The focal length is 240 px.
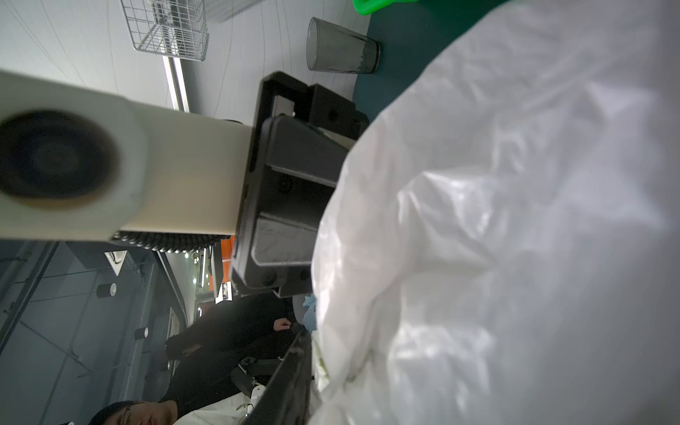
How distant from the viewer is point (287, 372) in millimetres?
77

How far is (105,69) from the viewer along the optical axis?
497 mm

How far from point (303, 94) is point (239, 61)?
57.2 cm

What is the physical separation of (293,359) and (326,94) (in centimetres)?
9.4

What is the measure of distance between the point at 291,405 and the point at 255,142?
0.09m

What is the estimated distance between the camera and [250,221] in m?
0.09

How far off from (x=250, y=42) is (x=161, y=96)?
231mm

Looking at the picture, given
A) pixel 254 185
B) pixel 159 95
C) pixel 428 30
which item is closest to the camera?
pixel 254 185

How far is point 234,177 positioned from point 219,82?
0.60m

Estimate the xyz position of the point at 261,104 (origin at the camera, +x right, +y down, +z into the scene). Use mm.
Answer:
(-32, -42, 100)

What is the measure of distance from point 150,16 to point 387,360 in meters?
0.66

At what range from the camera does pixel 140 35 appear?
459 millimetres

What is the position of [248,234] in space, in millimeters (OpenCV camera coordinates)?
(-35, 8, 95)

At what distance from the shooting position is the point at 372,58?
504 millimetres

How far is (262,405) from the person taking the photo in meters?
0.07

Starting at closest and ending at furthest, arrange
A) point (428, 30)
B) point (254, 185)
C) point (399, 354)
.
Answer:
point (399, 354) < point (254, 185) < point (428, 30)

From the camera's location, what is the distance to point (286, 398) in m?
0.07

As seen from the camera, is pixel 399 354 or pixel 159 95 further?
pixel 159 95

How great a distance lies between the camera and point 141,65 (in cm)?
50.6

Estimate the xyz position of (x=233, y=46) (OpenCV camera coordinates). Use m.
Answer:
(-0.234, -0.344, 0.532)

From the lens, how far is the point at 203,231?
0.305ft

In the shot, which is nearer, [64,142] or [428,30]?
[64,142]

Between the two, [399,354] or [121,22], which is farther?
[121,22]
